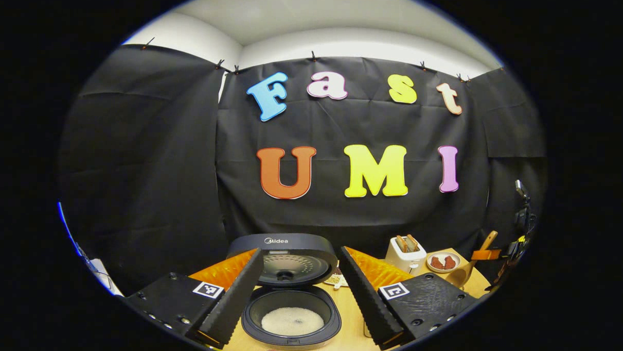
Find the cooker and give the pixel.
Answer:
(290, 312)

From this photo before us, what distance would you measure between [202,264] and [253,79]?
4.321 ft

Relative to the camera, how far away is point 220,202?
0.850 meters

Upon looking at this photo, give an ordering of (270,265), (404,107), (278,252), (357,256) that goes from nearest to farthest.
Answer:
(357,256), (278,252), (270,265), (404,107)

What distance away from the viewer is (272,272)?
0.302 metres

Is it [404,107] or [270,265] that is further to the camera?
[404,107]

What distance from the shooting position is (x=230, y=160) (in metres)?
0.848

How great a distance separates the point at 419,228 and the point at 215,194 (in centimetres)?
119.9

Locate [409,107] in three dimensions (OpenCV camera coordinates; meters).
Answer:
(0.585, -0.461, 0.767)

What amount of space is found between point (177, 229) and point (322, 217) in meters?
0.769

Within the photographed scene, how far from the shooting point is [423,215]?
29.48 inches

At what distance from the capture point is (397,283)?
0.221ft

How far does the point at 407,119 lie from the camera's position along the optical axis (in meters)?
0.776

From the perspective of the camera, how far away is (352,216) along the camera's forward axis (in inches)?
31.62

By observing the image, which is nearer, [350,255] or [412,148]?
[350,255]

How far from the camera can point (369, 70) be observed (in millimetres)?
787

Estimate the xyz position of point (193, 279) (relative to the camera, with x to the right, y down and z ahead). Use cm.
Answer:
(-7.5, 7.5, 6.3)

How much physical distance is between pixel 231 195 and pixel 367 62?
1.275 metres
